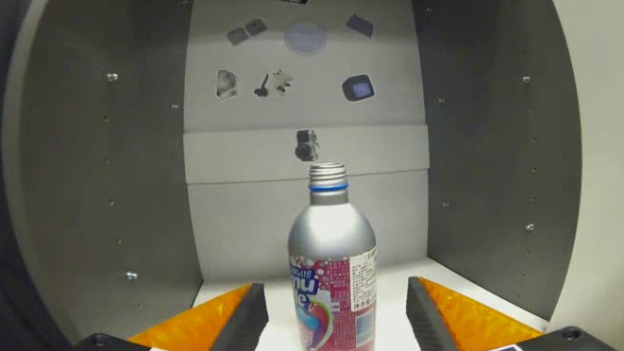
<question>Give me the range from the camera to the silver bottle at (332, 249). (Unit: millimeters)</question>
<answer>187</answer>
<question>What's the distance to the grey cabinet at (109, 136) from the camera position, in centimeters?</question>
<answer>19.0</answer>
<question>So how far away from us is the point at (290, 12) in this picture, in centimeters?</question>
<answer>39.6</answer>
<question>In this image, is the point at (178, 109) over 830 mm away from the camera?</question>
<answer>no</answer>
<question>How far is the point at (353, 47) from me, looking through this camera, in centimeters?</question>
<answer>41.2</answer>
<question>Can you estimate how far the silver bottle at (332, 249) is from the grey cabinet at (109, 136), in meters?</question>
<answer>0.189</answer>
